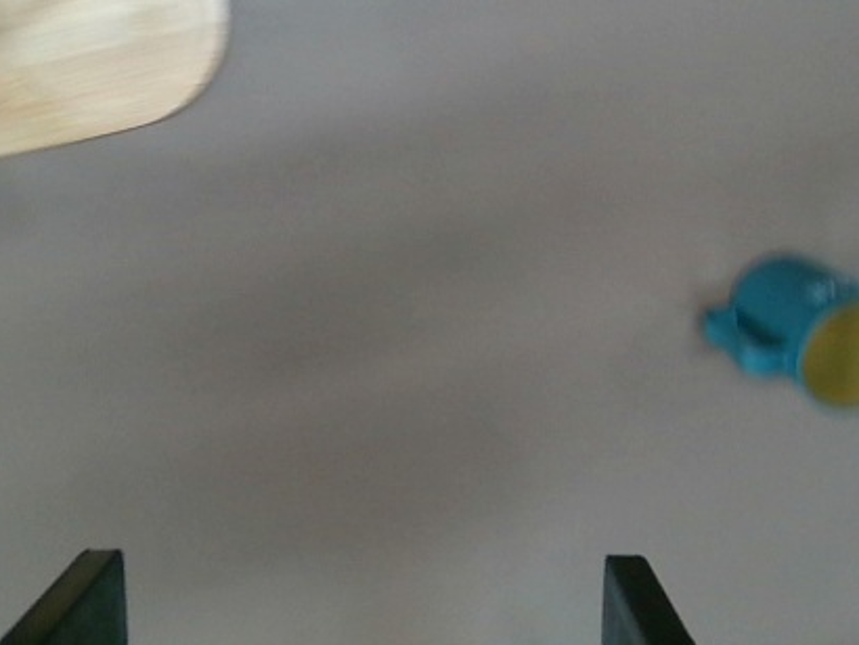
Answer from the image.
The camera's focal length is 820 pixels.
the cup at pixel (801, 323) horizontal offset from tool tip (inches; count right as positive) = 10
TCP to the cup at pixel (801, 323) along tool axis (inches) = 13
